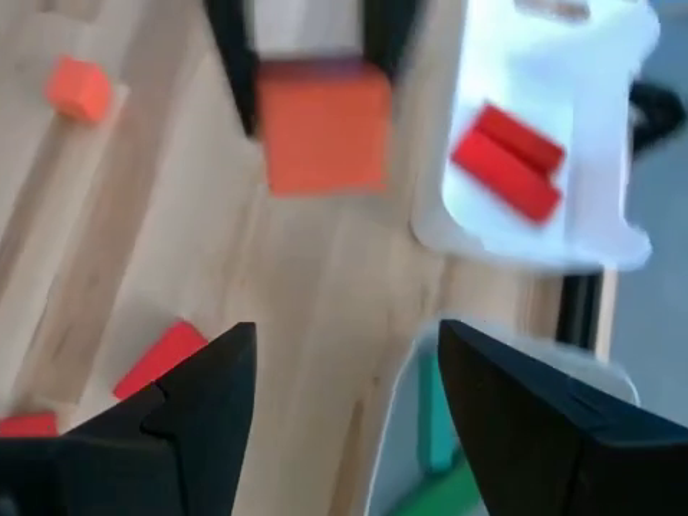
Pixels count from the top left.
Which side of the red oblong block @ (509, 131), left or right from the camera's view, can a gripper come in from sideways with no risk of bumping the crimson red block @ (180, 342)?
right
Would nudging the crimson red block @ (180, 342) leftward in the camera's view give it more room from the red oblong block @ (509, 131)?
yes
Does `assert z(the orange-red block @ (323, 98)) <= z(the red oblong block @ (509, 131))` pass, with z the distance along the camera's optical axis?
yes
